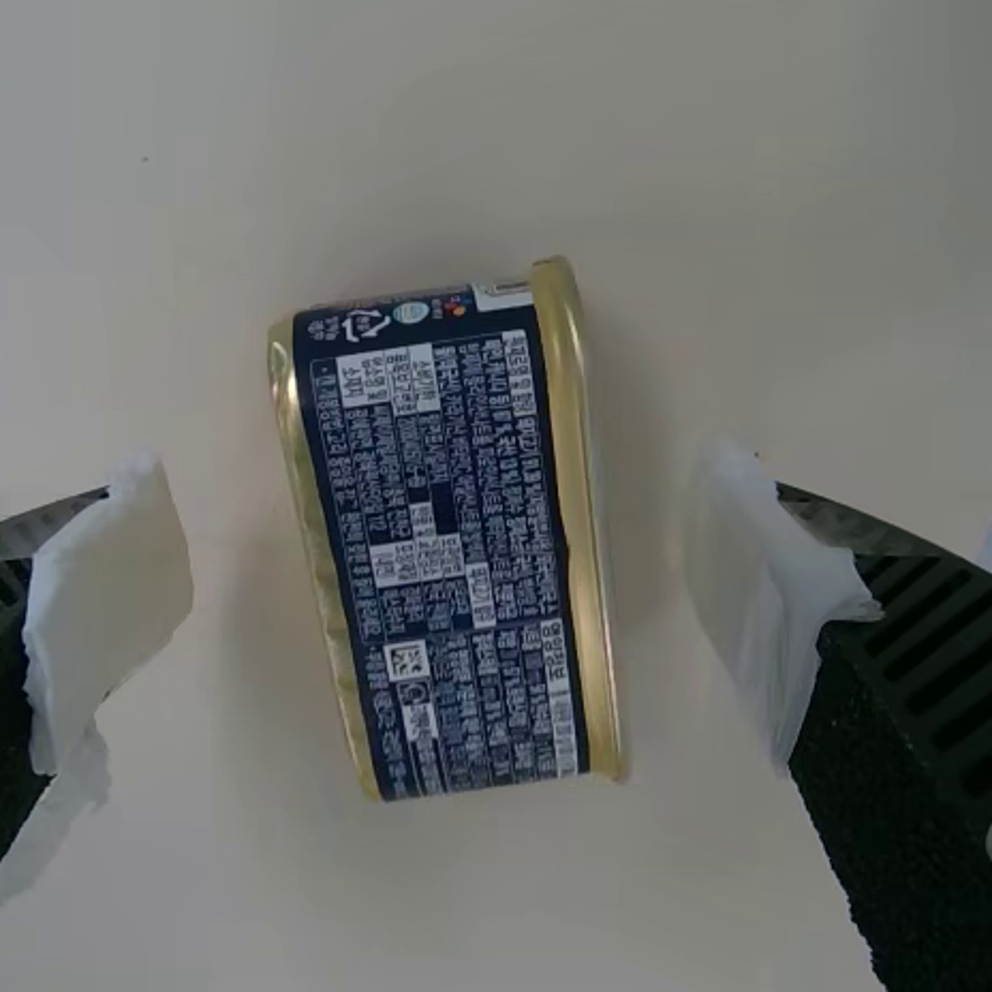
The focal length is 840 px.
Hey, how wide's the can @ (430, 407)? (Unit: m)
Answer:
It measures about 0.048m.
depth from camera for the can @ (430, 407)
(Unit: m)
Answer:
I'd estimate 0.134m.
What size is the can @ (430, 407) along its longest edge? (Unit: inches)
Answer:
Maybe 3.5in.
